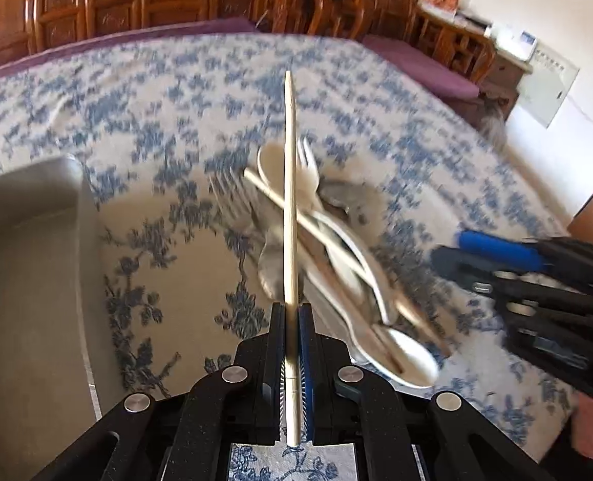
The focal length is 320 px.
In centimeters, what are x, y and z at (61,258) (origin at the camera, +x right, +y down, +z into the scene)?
(-17.1, 1.4, 18.4)

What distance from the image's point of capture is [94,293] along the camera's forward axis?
15.1 cm

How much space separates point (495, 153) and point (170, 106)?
493 mm

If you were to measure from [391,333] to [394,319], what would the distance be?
1.4 cm

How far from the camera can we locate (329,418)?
0.069 m

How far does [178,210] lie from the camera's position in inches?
9.30

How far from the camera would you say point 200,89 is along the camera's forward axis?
0.369 m

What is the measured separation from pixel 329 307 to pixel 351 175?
149mm

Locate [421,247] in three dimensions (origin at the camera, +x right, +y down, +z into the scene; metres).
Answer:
(0.109, 0.007, 0.260)

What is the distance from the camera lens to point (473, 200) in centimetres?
32.6

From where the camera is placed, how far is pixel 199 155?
283 mm

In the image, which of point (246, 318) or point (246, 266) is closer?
point (246, 318)

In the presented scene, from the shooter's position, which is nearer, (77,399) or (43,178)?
(77,399)

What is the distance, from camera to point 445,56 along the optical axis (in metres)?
1.144

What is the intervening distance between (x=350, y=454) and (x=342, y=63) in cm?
60.6

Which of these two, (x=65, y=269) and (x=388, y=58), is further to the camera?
(x=388, y=58)

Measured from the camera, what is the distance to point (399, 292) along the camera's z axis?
21.9cm
